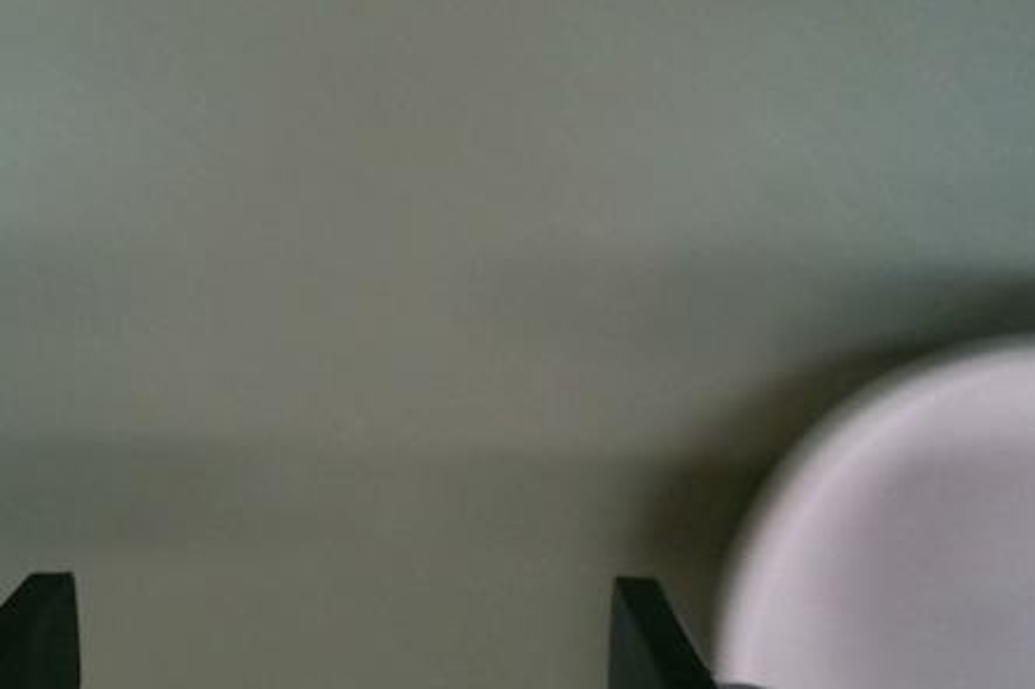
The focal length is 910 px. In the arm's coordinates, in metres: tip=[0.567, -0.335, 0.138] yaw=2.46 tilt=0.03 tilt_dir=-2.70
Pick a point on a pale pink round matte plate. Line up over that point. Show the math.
Pale pink round matte plate: pixel (935, 580)
Spot straight below the gripper: (364, 451)
Error right in the picture ≈ 0.183 m
Error up in the picture ≈ -0.042 m
Picture right, in the arm's axes = (cos(yaw), sin(yaw)) = (cos(2.46), sin(2.46)) = (-0.777, 0.630)
Picture up, in the arm's axes = (-sin(yaw), cos(yaw)) = (-0.630, -0.777)
Move = error right × picture right + error up × picture up = 0.183 × (-0.777, 0.630) + (-0.042) × (-0.630, -0.777) = (-0.116, 0.148) m
Target = tip + move = (0.567, -0.335) + (-0.116, 0.148) = (0.451, -0.187) m
Length of the move = √((-0.116)² + 0.148²) = 0.188 m
Already lined up (within 0.02 m)? 0.188 ≥ 0.02, so no
